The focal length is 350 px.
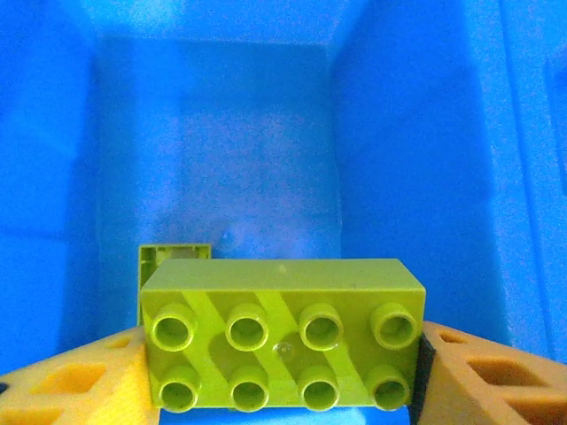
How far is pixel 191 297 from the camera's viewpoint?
0.07 m

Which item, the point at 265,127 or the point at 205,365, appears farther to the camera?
the point at 265,127

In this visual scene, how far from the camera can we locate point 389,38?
147 millimetres

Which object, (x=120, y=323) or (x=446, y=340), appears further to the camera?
(x=120, y=323)

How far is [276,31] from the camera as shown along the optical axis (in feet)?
0.63

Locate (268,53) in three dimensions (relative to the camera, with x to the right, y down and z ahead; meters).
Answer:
(-0.006, -0.092, 0.199)

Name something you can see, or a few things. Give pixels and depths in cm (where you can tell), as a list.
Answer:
- lime brick [282,332]: 7.5 cm
- blue tray [426,177]

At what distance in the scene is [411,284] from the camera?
0.08 metres

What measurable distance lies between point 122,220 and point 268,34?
129mm

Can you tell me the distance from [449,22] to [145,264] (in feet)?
0.48

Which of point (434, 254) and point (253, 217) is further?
point (253, 217)

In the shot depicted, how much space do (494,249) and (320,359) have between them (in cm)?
5.8

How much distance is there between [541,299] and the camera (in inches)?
3.55

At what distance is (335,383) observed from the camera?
74 mm

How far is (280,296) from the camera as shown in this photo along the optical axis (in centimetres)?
7.3

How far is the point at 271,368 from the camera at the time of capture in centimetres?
7.7

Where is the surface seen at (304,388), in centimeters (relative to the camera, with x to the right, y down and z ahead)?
(0.5, 3.7, 7.4)
